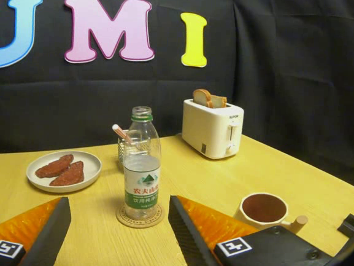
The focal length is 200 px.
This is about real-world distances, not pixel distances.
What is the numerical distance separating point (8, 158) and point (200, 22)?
3.474 feet

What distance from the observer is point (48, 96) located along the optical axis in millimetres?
551

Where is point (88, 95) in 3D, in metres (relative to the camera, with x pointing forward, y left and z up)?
(0.631, 0.300, 0.148)

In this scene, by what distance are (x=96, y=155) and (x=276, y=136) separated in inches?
36.88

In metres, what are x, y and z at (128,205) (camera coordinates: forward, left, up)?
(0.338, 0.081, -0.153)

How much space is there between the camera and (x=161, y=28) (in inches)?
28.73

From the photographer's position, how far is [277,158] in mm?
619

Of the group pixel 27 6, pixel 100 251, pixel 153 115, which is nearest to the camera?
pixel 100 251

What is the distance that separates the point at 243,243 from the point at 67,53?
2.314ft

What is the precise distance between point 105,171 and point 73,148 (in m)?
0.237

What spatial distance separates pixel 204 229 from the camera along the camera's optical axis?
105 millimetres

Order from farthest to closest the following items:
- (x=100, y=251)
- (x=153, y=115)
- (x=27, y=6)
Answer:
(x=153, y=115), (x=27, y=6), (x=100, y=251)

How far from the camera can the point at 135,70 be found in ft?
2.341

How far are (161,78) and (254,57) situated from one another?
632 mm

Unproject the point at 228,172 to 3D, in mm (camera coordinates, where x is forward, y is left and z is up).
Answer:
(544, -148, -125)

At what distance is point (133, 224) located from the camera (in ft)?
1.071

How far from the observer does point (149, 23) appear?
690 millimetres

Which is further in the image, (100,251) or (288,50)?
(288,50)

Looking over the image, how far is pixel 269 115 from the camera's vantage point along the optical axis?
1.056 metres

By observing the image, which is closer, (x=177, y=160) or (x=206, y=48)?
(x=177, y=160)

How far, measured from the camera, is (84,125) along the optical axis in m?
0.654

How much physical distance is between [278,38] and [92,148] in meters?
1.103

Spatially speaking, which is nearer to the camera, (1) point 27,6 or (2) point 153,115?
(1) point 27,6
